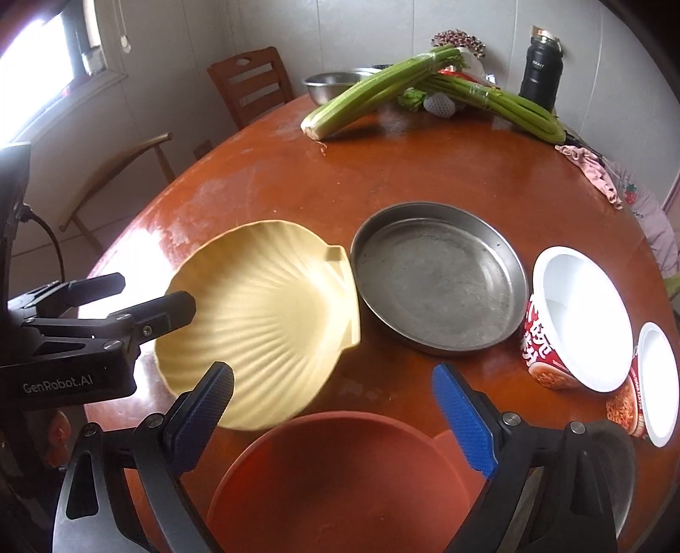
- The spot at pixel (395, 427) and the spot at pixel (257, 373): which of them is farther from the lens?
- the spot at pixel (257, 373)
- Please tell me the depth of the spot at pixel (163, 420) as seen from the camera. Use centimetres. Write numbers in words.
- six centimetres
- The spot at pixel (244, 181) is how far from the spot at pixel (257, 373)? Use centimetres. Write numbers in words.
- twenty-four centimetres
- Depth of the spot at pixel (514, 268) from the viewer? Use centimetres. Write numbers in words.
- eighteen centimetres
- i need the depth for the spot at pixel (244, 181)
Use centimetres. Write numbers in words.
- twenty-nine centimetres
